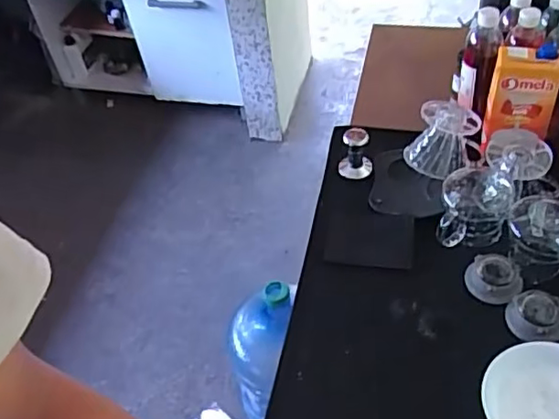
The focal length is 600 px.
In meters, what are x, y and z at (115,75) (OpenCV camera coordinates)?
(-0.724, -0.596, 2.768)

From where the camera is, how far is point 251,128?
2496 millimetres

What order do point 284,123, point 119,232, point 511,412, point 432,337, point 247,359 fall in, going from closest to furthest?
point 511,412 < point 432,337 < point 247,359 < point 119,232 < point 284,123

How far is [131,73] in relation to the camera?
2.754m

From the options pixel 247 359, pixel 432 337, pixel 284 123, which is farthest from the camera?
pixel 284 123

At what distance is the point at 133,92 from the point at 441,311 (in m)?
2.190

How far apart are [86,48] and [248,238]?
1251 mm

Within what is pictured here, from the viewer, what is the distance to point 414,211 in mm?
946

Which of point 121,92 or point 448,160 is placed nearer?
point 448,160

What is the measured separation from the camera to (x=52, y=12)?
8.618ft

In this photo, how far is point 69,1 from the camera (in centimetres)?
256.6

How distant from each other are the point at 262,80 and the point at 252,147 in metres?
0.354

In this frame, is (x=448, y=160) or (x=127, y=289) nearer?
(x=448, y=160)

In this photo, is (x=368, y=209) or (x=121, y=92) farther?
(x=121, y=92)

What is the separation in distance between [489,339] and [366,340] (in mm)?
166

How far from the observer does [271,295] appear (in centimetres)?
130.4

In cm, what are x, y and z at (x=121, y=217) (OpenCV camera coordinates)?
(-59.7, 3.1, 234.8)

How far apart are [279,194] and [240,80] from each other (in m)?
0.487

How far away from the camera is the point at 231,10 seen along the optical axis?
215.7cm

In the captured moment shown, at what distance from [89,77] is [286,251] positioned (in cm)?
139.6

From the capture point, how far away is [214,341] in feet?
5.721

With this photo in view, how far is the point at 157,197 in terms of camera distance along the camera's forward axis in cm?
237.8

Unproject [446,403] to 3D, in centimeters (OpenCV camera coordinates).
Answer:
(21.0, 24.6, 74.0)
